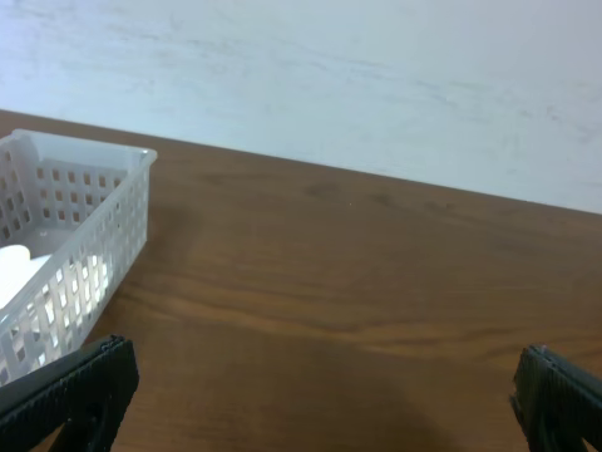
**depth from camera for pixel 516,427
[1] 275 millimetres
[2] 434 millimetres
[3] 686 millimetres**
[1] 275 millimetres

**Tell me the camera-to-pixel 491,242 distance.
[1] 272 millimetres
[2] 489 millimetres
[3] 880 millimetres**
[2] 489 millimetres

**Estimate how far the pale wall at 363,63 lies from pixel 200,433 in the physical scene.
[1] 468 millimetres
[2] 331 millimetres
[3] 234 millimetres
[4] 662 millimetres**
[1] 468 millimetres

